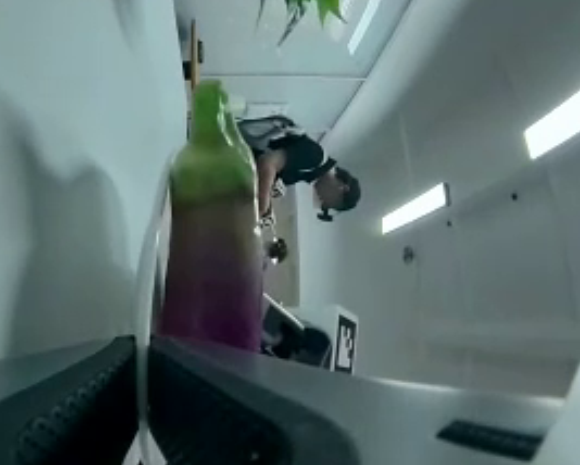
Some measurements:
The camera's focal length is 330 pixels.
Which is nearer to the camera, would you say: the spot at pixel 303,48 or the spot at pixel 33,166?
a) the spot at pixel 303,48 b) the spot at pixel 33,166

b

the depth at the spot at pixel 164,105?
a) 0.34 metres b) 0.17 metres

a

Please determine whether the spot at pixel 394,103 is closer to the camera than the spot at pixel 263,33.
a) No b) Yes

a

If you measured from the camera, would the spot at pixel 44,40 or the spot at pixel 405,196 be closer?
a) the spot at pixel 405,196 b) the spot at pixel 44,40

b

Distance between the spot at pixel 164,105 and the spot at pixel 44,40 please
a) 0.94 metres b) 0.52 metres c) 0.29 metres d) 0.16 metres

c

